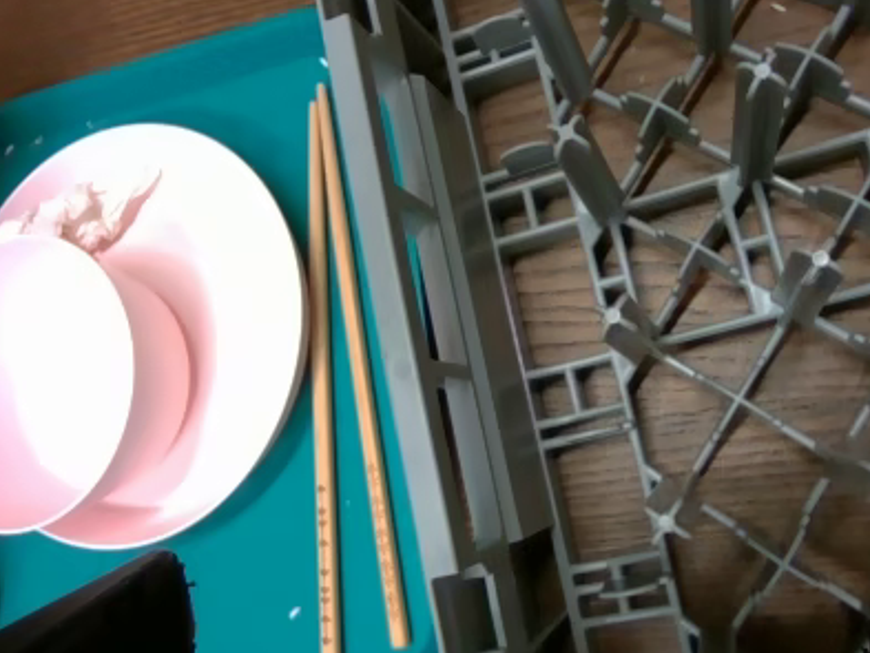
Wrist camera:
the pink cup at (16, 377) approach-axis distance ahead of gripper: 225 millimeters
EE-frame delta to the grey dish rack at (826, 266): 69 millimeters right, 14 millimeters up, 88 millimeters forward
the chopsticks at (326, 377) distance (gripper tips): 223 millimeters
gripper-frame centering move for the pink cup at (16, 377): 246 millimeters left, 91 millimeters down
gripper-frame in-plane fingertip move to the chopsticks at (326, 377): 86 millimeters left, 72 millimeters down
